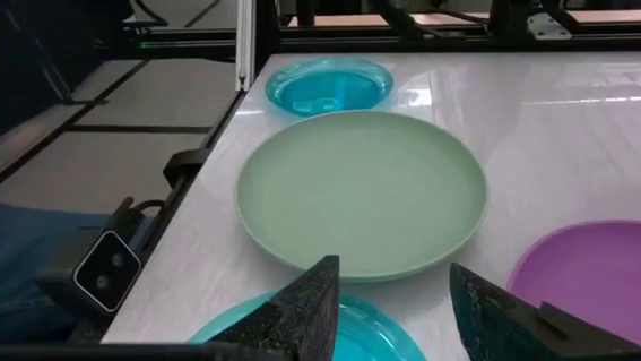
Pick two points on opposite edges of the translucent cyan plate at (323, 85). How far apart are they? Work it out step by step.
Actual span ≈ 15.0 cm
Edges: (267, 93), (391, 77)
Span in the image = sqrt((391 - 267)^2 + (93 - 77)^2) = 125 px
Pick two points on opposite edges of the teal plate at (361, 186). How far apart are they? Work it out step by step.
Actual span ≈ 18.6 cm
Edges: (238, 182), (484, 209)
Span in the image = sqrt((484 - 238)^2 + (209 - 182)^2) = 247 px
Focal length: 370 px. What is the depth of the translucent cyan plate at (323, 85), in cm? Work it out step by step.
Distance = focal length * actual span / span in the image = 370 * 15.0 / 125 = 44.4 cm
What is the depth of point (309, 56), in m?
0.537
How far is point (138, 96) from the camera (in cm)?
230.9
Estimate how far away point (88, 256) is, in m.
0.224
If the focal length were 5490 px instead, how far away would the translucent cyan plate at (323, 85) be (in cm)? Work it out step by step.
Distance = focal length * actual span / span in the image = 5490 * 15.0 / 125 = 658.8 cm
